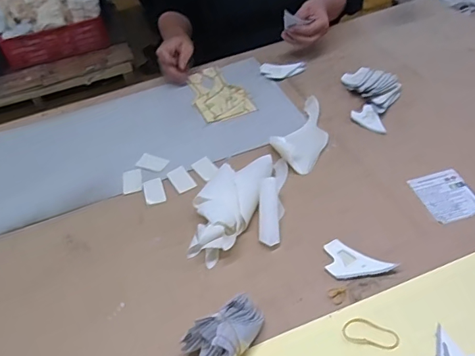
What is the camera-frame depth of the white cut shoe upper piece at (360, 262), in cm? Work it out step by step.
Opposite edges: (324, 244), (389, 271)
Real size across the view ≈ 8.7 cm
Apparent size = √((389 − 324)² + (271 − 244)²) = 70 px
Focal length ≈ 450 px
Distance = focal length × real size / apparent size = 450 × 8.7 / 70 = 55.9 cm
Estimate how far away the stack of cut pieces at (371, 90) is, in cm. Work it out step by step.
Opposite edges: (345, 73), (389, 107)
Real size across the view ≈ 10.3 cm
Apparent size = √((389 − 345)² + (107 − 73)²) = 56 px
Distance = focal length × real size / apparent size = 450 × 10.3 / 56 = 82.8 cm
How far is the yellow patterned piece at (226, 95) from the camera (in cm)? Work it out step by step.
Opposite edges: (194, 105), (244, 89)
Real size across the view ≈ 10.6 cm
Apparent size = √((244 − 194)² + (105 − 89)²) = 52 px
Distance = focal length × real size / apparent size = 450 × 10.6 / 52 = 91.7 cm
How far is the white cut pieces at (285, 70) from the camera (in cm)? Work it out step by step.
Opposite edges: (259, 70), (305, 68)
Real size across the view ≈ 9.4 cm
Apparent size = √((305 − 259)² + (70 − 68)²) = 46 px
Distance = focal length × real size / apparent size = 450 × 9.4 / 46 = 92.0 cm
